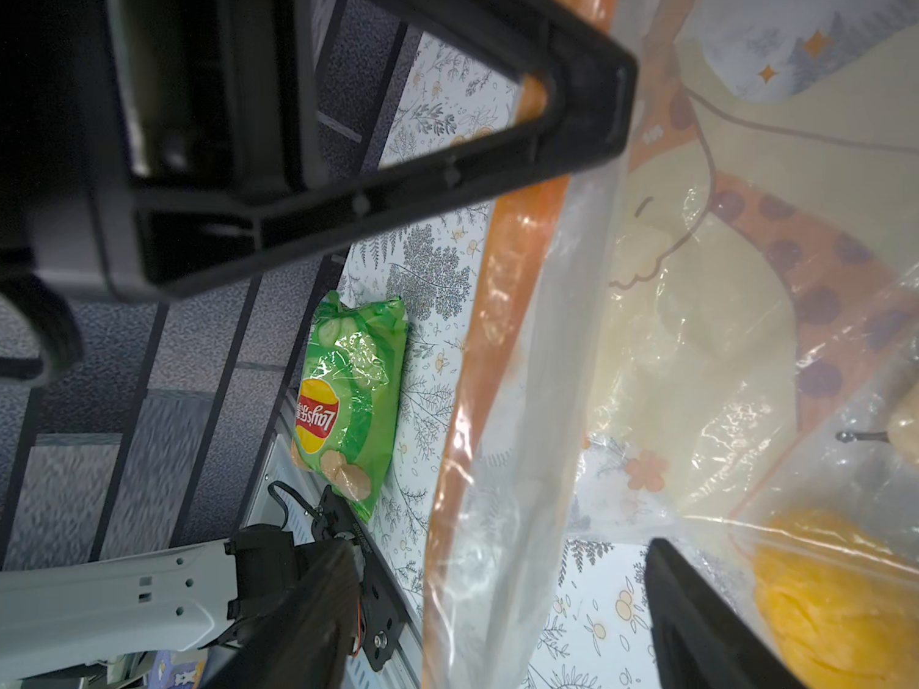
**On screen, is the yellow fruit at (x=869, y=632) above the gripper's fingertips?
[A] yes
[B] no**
[B] no

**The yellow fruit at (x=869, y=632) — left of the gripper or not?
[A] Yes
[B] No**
[B] No

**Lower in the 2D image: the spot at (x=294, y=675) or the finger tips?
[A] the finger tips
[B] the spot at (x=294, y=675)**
[B] the spot at (x=294, y=675)

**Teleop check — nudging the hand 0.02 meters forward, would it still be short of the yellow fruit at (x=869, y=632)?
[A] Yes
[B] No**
[A] Yes

